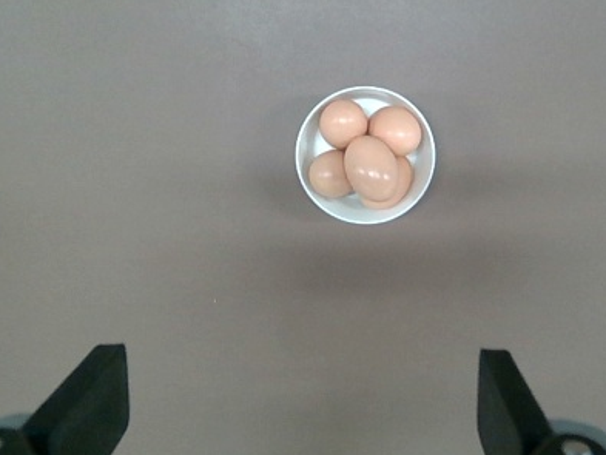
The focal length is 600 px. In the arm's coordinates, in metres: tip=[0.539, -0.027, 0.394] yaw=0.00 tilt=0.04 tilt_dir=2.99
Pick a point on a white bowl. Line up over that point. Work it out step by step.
White bowl: pixel (366, 213)
Going straight down, the gripper lands at: (346, 171)
Gap right in the picture ≈ 0.016 m
Gap up in the picture ≈ -0.041 m
Picture right, in the arm's axes = (cos(yaw), sin(yaw)) = (cos(0.00), sin(0.00)) = (1.000, 0.000)
Picture up, in the arm's axes = (-sin(yaw), cos(yaw)) = (0.000, 1.000)
Move = gap right × picture right + gap up × picture up = 0.016 × (1.000, 0.000) + (-0.041) × (0.000, 1.000) = (0.016, -0.041) m
Target = tip + move = (0.539, -0.027) + (0.016, -0.041) = (0.555, -0.068) m
Length of the move = √(0.016² + (-0.041)²) = 0.044 m
Already lined up (within 0.02 m)? 0.044 ≥ 0.02, so no
